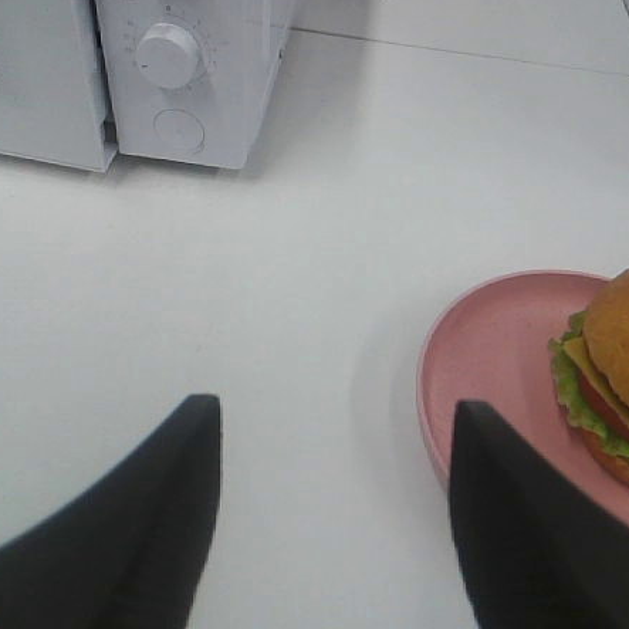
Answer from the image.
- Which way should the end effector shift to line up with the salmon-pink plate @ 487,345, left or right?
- The salmon-pink plate @ 487,345? right.
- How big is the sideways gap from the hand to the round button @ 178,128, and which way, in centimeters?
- That's 10.8 cm to the left.
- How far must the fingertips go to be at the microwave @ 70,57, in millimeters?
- roughly 414 mm
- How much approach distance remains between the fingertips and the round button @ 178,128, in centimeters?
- Around 39.8 cm forward.
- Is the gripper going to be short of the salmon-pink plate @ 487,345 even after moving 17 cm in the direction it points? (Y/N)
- Y.
